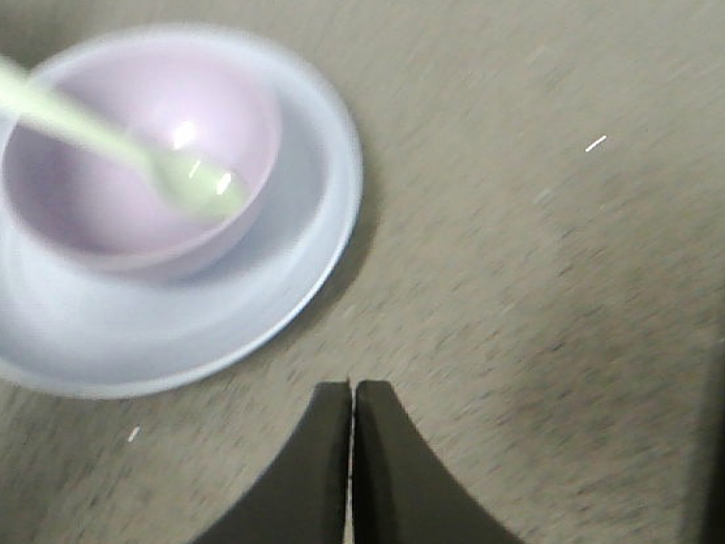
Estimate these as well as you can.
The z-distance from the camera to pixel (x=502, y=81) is 0.42 metres.
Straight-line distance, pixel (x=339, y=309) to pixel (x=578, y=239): 0.14 metres.
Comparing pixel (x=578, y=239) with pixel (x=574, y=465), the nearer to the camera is pixel (x=574, y=465).
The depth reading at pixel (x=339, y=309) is 0.33 metres.
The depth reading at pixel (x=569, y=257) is 0.35 metres.
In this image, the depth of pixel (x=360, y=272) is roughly 0.34 metres.
